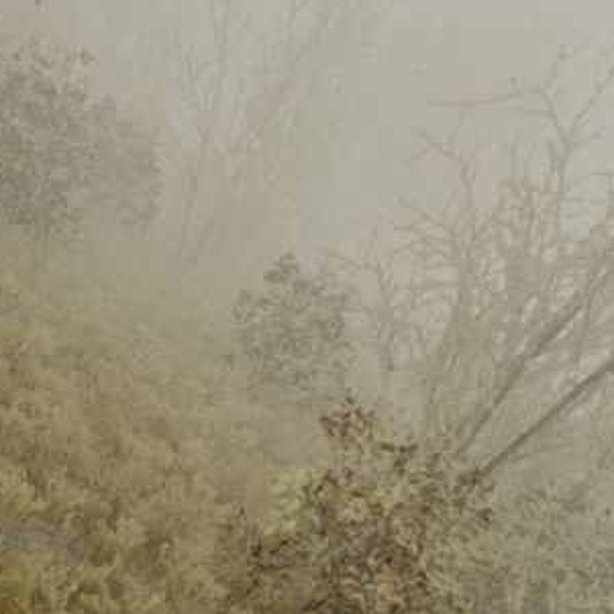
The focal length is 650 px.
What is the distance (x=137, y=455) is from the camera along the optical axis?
8.45 m

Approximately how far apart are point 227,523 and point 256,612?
1397mm

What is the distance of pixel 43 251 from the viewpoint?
1320cm

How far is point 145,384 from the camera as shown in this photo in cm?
1001

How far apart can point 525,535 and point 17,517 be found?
648 centimetres

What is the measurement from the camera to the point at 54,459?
22.2 feet

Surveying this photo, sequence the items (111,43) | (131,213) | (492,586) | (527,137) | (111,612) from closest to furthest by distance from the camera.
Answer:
(111,612) < (492,586) < (131,213) < (111,43) < (527,137)

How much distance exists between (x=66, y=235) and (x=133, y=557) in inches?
395

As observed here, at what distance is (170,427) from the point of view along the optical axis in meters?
9.79

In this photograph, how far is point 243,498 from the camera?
349 inches

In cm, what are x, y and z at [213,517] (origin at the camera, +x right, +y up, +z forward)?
(-120, -266, 785)

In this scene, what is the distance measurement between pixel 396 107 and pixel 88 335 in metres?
28.0

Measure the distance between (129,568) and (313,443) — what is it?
6.42 meters

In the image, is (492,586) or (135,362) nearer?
(492,586)

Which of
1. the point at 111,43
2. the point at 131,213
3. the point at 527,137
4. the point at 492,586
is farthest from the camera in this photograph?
the point at 527,137

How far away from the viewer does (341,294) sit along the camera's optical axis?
525 inches

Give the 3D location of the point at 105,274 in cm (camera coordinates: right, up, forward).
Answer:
(-469, 71, 1466)

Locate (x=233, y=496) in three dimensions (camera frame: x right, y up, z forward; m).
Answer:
(-1.06, -2.68, 8.84)

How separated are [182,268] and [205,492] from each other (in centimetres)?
1091

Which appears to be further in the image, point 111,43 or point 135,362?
point 111,43

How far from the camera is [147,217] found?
66.2 feet

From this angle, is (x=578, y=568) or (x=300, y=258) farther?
(x=300, y=258)
